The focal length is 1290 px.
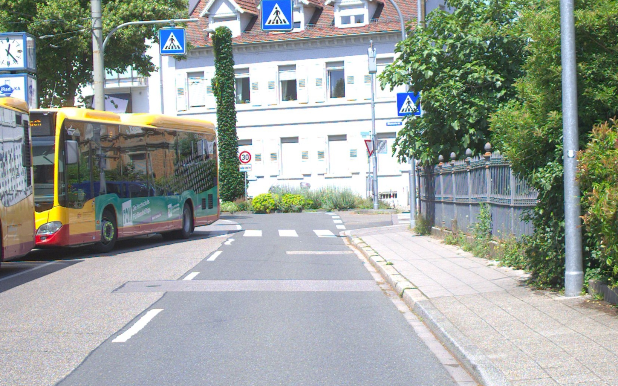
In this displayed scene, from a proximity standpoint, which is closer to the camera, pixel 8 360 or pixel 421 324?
pixel 8 360

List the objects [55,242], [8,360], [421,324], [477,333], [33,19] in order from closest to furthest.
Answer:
[8,360], [477,333], [421,324], [55,242], [33,19]

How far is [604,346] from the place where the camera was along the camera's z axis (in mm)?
10389

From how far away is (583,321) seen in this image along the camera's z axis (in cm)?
1194

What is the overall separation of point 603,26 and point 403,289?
18.9 ft

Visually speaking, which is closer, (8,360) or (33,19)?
(8,360)

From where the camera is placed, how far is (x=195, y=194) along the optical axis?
3283 cm

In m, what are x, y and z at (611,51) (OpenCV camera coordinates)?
(3.28, -1.52, 14.02)

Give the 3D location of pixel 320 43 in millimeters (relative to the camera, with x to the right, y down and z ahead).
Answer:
(567, -7347, 63908)

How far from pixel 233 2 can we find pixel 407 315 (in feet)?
174

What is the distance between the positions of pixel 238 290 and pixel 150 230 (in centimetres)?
1202

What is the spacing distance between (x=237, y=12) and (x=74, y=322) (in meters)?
53.1

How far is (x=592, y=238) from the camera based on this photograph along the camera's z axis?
13.8 m

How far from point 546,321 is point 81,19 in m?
32.1

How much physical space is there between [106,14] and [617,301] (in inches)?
1109

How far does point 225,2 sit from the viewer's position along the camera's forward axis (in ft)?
217

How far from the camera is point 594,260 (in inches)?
541

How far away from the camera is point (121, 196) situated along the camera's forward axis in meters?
27.6

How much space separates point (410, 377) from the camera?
9980 mm

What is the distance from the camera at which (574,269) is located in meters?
14.2

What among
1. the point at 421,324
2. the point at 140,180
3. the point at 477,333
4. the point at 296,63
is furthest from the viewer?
the point at 296,63

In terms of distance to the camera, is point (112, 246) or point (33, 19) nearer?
point (112, 246)

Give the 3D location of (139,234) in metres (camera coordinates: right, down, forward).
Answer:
(-3.76, 0.91, 28.65)
